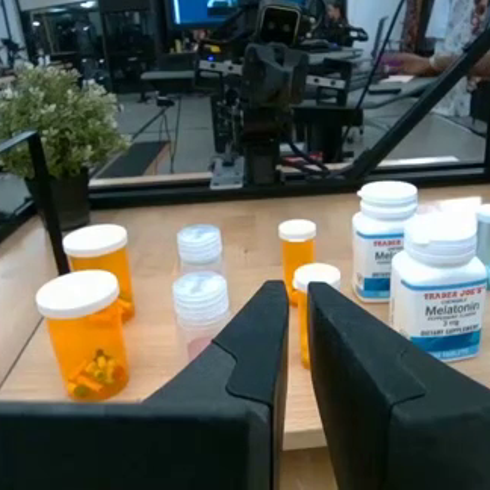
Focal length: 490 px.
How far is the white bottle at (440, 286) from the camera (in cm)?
27.4
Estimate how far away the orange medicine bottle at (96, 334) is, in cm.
26.9
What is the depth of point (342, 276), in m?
0.419
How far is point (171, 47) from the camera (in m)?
1.452
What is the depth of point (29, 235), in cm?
68.7
